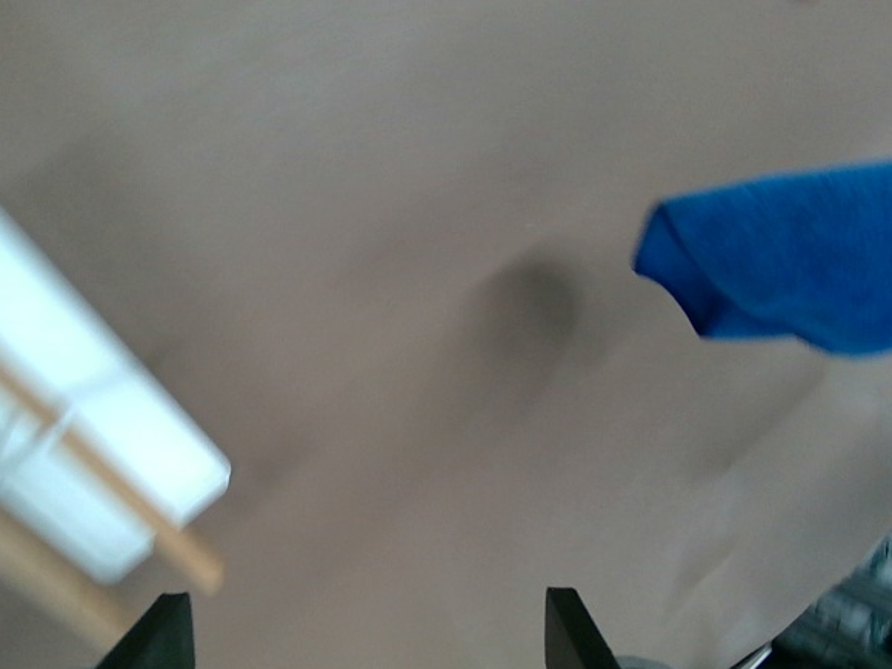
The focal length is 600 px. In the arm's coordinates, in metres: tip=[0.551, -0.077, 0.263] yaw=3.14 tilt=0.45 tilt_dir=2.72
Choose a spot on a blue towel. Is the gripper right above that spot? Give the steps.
Blue towel: pixel (785, 254)
Where the gripper would land: (229, 374)
Offset right in the image ~ 0.294 m
Offset up in the image ~ 0.076 m
Image right, in the arm's axes = (cos(yaw), sin(yaw)) = (cos(3.14), sin(3.14)) = (-1.000, 0.002)
Image up, in the arm's axes = (-sin(yaw), cos(yaw)) = (-0.002, -1.000)
Move = offset right * image right + offset up * image up = 0.294 * (-1.000, 0.002) + 0.076 * (-0.002, -1.000) = (-0.294, -0.075) m
Target = tip + move = (0.551, -0.077) + (-0.294, -0.075) = (0.257, -0.152) m
Length of the move = sqrt((-0.294)**2 + (-0.075)**2) = 0.303 m
Lined up (within 0.02 m)? 0.303 >= 0.02, so no
